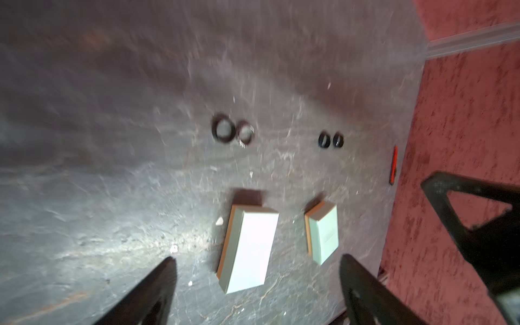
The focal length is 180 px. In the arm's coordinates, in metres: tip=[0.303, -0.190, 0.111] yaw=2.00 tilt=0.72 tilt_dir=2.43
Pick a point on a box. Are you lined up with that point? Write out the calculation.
Box: at (253, 220)
Where the gripper would land, going straight down: (191, 201)
Error right in the image ≈ 0.051 m
Error up in the image ≈ -0.023 m
Image right, in the arm's axes = (cos(yaw), sin(yaw)) = (cos(2.00), sin(2.00)) = (-0.416, 0.909)
Image up, in the arm's axes = (-sin(yaw), cos(yaw)) = (-0.909, -0.416)
Move = error right × image right + error up × image up = 0.051 × (-0.416, 0.909) + (-0.023) × (-0.909, -0.416) = (0.000, 0.056) m
Goal = tip + move = (0.303, -0.190) + (0.000, 0.056) = (0.303, -0.134) m
Distance to move = √(0.000² + 0.056²) = 0.056 m
Lined up (within 0.02 m)? 0.056 ≥ 0.02, so no
